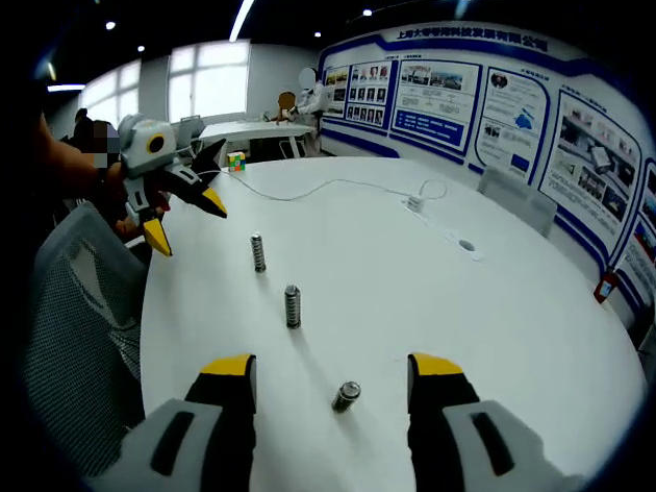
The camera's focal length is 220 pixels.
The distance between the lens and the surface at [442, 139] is 194.8cm.
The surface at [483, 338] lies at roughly 22.3cm from the camera.
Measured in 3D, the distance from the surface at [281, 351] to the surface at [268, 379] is 3.5cm.
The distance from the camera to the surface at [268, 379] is 17.7cm.
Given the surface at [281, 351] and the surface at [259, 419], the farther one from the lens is the surface at [281, 351].
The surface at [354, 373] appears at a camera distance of 19.0cm.
